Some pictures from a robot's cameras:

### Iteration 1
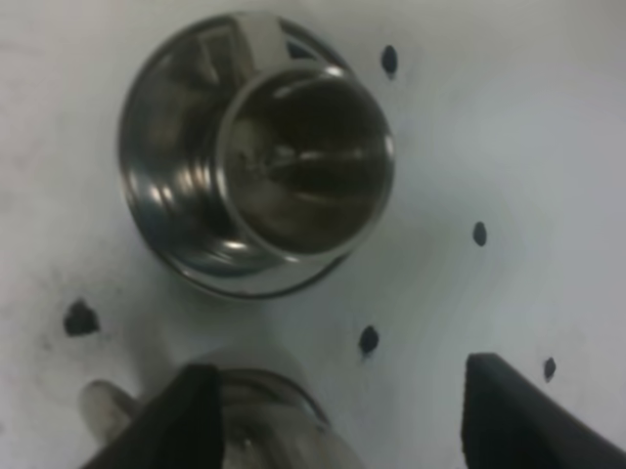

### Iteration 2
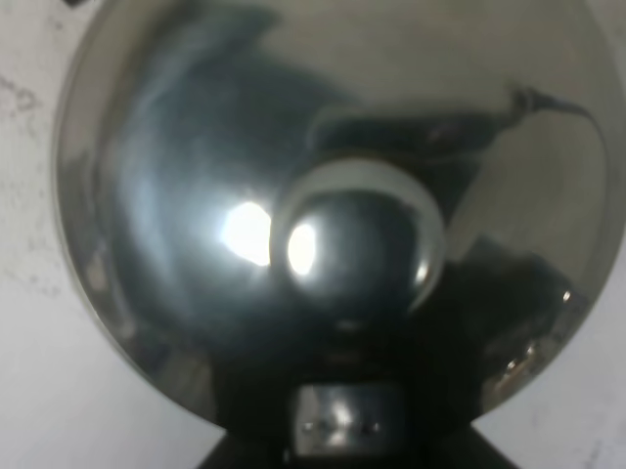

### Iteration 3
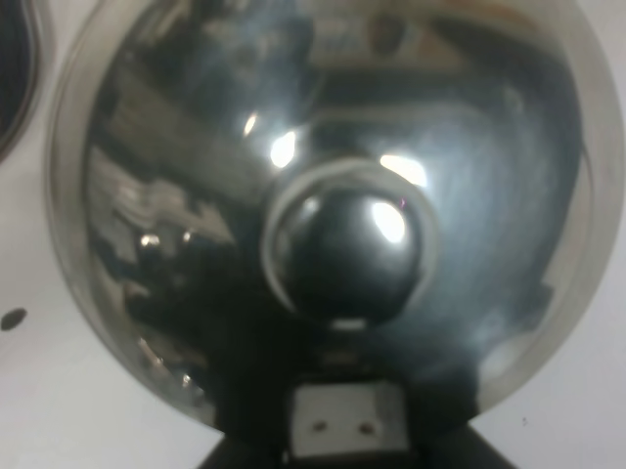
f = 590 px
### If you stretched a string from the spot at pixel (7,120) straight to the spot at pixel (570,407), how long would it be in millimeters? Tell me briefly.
Straight line: 268 millimetres.

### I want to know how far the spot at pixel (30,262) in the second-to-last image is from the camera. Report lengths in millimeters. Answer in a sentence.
The depth is 195 millimetres.

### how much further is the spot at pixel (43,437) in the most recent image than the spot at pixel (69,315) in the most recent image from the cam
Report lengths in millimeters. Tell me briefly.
About 39 millimetres further away.

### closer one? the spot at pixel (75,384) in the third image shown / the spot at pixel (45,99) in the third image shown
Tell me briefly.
the spot at pixel (45,99) in the third image shown

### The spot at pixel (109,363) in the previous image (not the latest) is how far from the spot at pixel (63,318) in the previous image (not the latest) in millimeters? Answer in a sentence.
It's about 22 millimetres.

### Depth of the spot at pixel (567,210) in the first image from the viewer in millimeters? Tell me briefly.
Roughly 284 millimetres from the viewpoint.

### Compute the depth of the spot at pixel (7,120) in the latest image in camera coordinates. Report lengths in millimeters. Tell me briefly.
Roughly 166 millimetres.

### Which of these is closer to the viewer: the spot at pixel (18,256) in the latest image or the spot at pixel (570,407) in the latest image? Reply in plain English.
Going with the spot at pixel (18,256) in the latest image.

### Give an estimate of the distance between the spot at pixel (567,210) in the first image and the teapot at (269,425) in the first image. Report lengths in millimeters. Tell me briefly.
Estimated: 177 millimetres.

